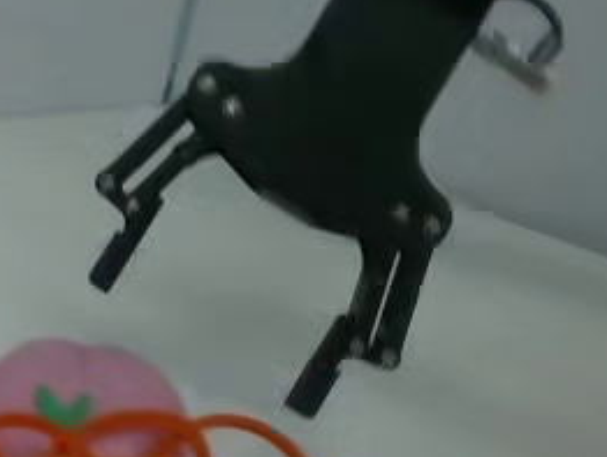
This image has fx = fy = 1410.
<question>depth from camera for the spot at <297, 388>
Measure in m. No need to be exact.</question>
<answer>0.50 m</answer>
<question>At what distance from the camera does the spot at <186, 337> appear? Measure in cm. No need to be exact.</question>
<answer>55 cm</answer>
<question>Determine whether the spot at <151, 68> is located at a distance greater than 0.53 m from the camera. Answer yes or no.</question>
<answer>yes</answer>
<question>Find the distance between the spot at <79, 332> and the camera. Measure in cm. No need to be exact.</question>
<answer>52 cm</answer>
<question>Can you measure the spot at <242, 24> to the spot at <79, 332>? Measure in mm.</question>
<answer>484 mm</answer>
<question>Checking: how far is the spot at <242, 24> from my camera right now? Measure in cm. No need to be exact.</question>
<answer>97 cm</answer>
